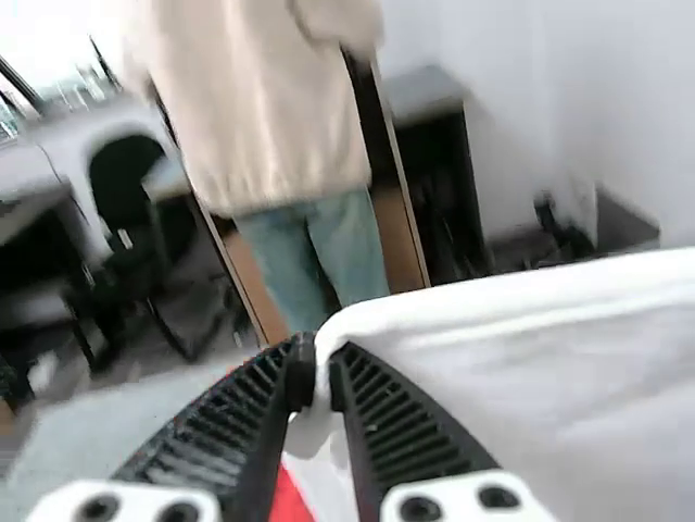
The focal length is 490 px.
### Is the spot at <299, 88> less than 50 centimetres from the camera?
no

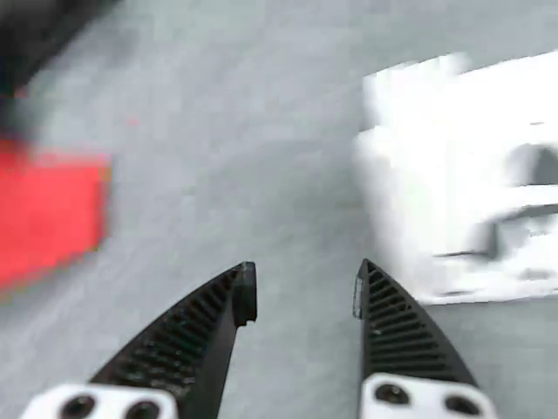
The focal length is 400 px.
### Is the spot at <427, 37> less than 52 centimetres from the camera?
yes

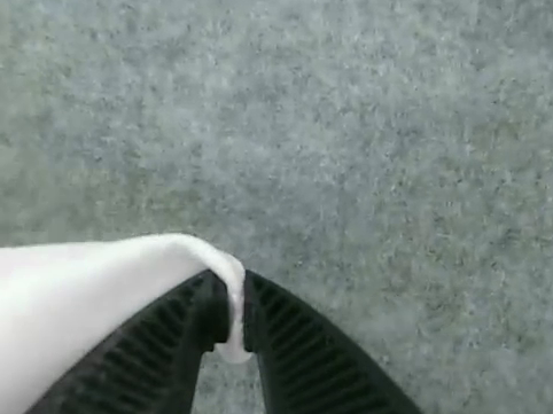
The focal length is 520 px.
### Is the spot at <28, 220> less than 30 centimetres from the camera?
yes

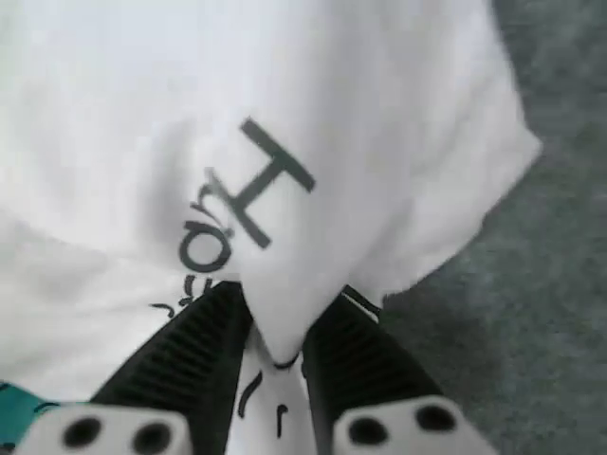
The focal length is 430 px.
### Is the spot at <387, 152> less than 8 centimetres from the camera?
no

